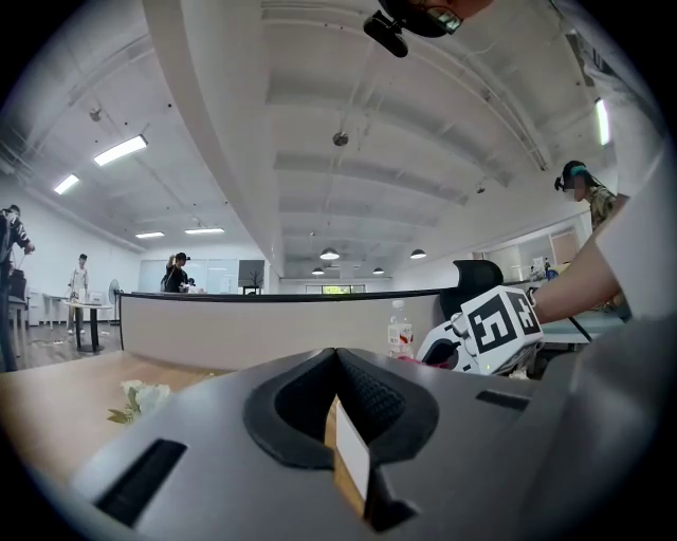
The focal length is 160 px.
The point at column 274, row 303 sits 20.7 inches from the camera.
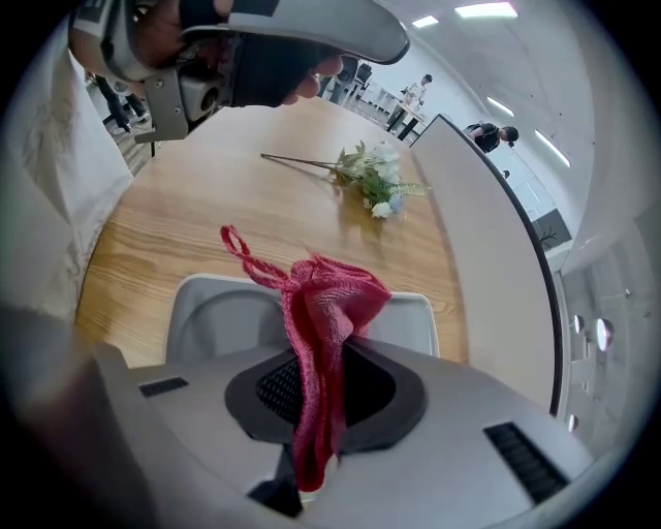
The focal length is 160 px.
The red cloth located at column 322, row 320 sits 3.6 inches from the camera.
